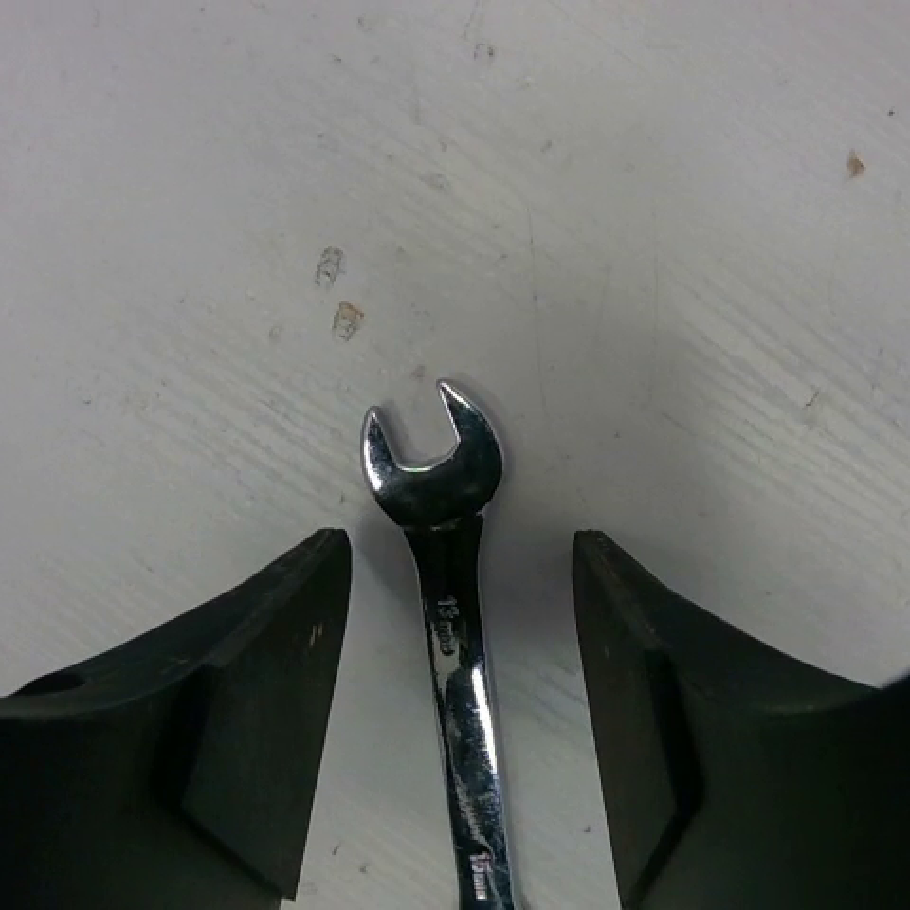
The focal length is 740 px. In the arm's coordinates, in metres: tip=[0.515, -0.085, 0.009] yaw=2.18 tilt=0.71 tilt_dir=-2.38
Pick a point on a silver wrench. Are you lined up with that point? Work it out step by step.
Silver wrench: pixel (436, 501)
Spot straight below the gripper: (460, 546)
Error right in the image ≈ -0.004 m
Error up in the image ≈ 0.010 m
Image right, in the arm's axes = (cos(yaw), sin(yaw)) = (cos(2.18), sin(2.18)) = (-0.572, 0.820)
Image up, in the arm's axes = (-sin(yaw), cos(yaw)) = (-0.820, -0.572)
Move = error right * image right + error up * image up = -0.004 * (-0.572, 0.820) + 0.010 * (-0.820, -0.572) = (-0.006, -0.009) m
Target = tip + move = (0.515, -0.085) + (-0.006, -0.009) = (0.509, -0.094) m
Distance to move = sqrt((-0.006)^2 + (-0.009)^2) = 0.011 m
Lined up (within 0.02 m)? 0.011 < 0.02, so yes
